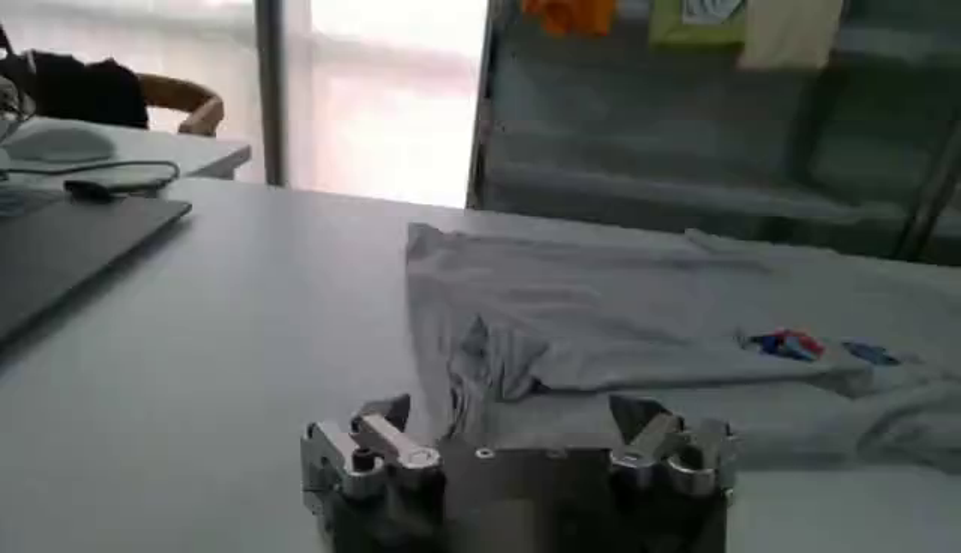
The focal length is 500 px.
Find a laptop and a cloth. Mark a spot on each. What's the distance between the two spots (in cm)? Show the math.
Laptop: at (68, 235), depth ≈ 37.9 cm
Cloth: at (792, 26), depth ≈ 98.8 cm
Gap across the image ≈ 105.8 cm
Depth gap = 98.8 − 37.9 = 60.9 cm
Total distance = √(gap across the image² + depth gap²) = √(105.8² + 60.9²) = 122.1 cm
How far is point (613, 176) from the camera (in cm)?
113.0
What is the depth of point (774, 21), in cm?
98.2
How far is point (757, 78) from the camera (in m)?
1.367
